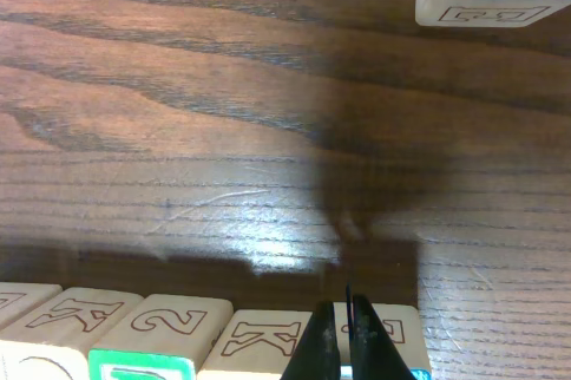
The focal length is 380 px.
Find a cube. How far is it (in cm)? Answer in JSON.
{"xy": [148, 356], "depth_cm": 9.9}
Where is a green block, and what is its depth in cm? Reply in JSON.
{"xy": [137, 379], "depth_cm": 10.0}
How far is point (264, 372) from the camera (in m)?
0.097
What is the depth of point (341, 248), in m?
0.119
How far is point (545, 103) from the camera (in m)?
0.104
